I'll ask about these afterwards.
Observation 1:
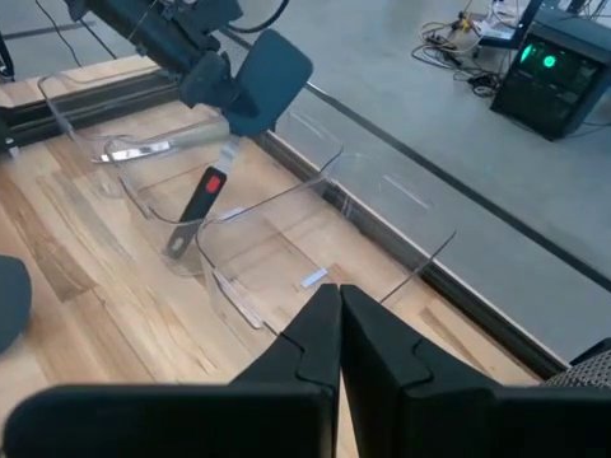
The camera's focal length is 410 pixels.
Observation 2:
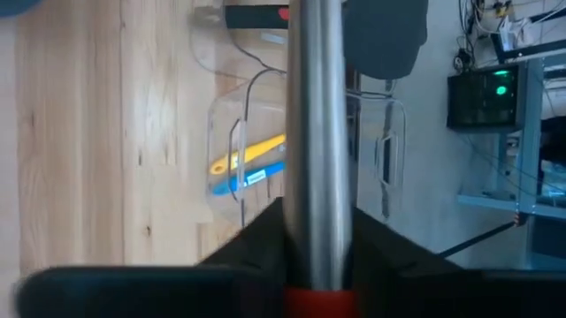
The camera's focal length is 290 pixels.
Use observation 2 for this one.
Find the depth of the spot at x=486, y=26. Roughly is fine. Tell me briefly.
10ft, roughly.
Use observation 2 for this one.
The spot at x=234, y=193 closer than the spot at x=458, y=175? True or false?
True
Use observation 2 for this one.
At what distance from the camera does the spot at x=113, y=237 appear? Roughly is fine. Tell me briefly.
1ft or so.
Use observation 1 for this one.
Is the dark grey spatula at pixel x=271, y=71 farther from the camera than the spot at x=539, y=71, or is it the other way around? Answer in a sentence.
That's the spot at x=539, y=71.
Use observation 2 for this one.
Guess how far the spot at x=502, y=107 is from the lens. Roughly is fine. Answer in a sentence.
It's 8ft away.
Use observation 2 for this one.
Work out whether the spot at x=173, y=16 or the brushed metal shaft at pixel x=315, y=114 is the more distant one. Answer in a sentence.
The spot at x=173, y=16 is the farther one.
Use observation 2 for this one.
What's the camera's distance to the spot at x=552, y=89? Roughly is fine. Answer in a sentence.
I'd say 9ft.
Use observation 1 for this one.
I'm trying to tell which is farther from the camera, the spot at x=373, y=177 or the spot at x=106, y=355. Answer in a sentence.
That's the spot at x=373, y=177.
